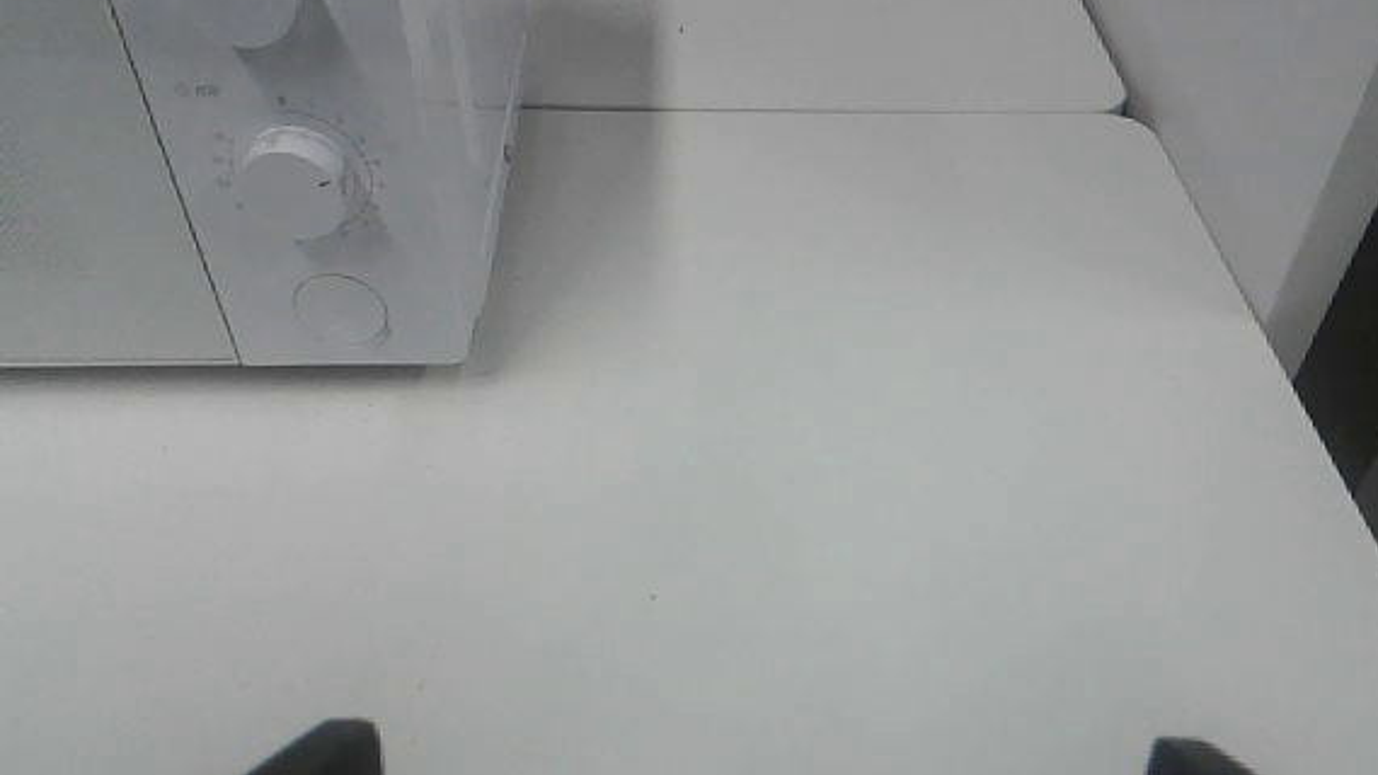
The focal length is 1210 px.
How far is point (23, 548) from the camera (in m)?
0.46
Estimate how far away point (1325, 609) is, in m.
0.46
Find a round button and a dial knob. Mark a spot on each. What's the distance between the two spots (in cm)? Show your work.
Round button: pixel (342, 311), depth ≈ 48.8 cm
Dial knob: pixel (245, 3), depth ≈ 38.4 cm
Difference in the image plane ≈ 8.1 cm
Depth difference = 48.8 - 38.4 = 10.4 cm
Total distance = √(difference in the image plane² + depth difference²) = √(8.1² + 10.4²) = 13.2 cm
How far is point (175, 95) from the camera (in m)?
0.42
